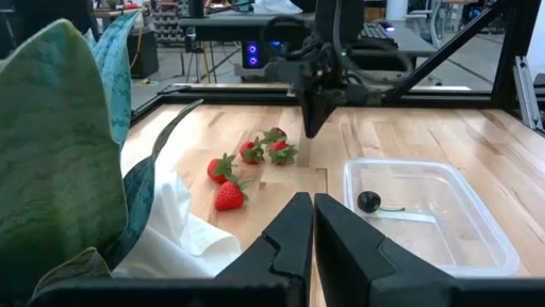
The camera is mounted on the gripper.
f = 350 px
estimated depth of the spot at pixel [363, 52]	1023mm.
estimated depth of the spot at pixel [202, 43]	1172mm.
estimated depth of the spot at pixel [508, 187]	450mm.
